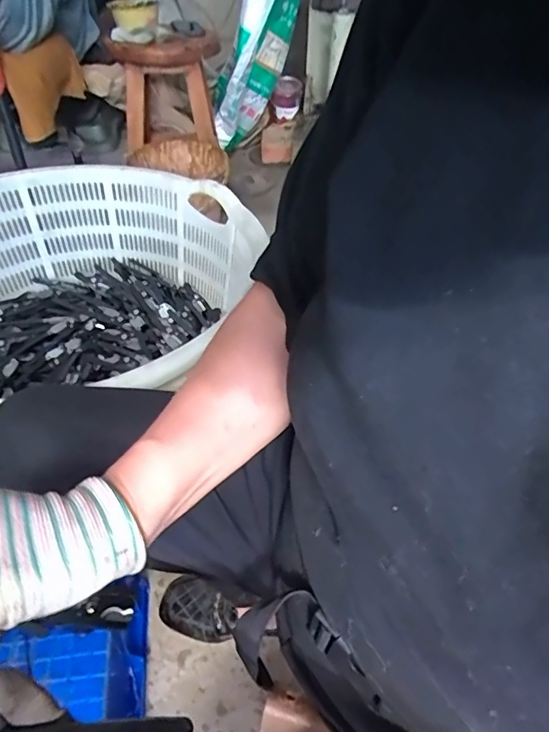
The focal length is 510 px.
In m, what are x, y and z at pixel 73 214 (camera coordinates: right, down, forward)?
(-0.407, -0.306, 1.026)

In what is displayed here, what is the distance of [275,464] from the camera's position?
40.4 centimetres

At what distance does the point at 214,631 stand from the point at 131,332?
0.536 m

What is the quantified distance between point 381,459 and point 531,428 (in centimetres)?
5.1

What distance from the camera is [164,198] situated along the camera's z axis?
3.188 feet

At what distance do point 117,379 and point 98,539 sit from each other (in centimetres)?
33.2

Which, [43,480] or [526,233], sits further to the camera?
[43,480]

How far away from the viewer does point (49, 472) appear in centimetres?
41.7

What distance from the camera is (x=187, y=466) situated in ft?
0.952

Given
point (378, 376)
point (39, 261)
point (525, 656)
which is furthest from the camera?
point (39, 261)

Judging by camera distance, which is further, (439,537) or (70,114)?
(70,114)

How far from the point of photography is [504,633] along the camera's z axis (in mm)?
148

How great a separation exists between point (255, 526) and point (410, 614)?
0.836 feet

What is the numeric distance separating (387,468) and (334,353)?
4.9cm

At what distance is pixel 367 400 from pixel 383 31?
0.148 meters

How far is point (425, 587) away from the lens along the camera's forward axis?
0.169m

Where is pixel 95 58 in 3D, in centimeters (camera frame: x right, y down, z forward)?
(-60.9, -104.3, 172.1)

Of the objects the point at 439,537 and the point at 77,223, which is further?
the point at 77,223

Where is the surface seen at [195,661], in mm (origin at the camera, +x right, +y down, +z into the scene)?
(-101, 379, 649)

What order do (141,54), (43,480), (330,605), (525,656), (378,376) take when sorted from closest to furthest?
(525,656) → (378,376) → (330,605) → (43,480) → (141,54)

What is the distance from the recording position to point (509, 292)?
170 mm

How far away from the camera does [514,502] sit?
0.157 metres

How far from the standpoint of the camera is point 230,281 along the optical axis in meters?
0.945
